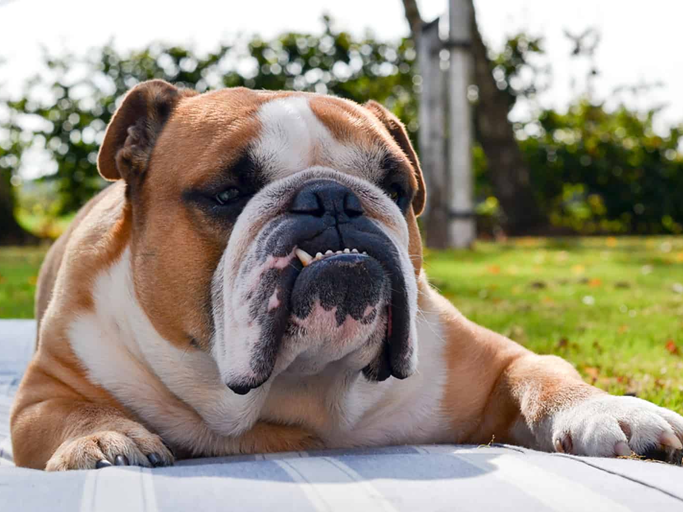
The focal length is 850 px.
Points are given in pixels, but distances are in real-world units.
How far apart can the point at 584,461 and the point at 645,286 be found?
5.41 m

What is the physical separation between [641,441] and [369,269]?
0.83 meters

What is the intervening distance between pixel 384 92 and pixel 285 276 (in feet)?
41.8

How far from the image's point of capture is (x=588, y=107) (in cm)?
1503

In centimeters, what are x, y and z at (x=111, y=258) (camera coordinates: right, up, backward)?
(-74, -1, -277)

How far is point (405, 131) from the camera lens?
3.15 m

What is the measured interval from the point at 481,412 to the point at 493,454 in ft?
2.37

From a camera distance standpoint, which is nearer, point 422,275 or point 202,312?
point 202,312

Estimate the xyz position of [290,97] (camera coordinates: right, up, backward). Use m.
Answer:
(-0.16, 0.50, -2.70)

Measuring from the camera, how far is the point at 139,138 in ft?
9.10

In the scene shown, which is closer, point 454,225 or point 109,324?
point 109,324

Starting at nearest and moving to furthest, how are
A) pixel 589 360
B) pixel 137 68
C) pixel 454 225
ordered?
pixel 589 360
pixel 454 225
pixel 137 68

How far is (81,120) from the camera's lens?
13.9 meters

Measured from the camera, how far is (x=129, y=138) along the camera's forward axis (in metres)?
2.78

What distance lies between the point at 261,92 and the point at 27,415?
1.25m

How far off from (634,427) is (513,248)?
357 inches

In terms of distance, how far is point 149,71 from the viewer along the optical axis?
14041mm

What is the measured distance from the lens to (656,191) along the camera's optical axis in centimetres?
1418

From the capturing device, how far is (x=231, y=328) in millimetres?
2206

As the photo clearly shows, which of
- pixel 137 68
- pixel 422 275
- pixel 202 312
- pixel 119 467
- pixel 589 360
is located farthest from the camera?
pixel 137 68

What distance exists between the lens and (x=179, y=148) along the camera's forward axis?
102 inches

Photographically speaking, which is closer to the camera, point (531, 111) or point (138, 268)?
point (138, 268)

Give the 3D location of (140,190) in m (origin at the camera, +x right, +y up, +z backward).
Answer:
(-0.64, 0.21, -2.73)
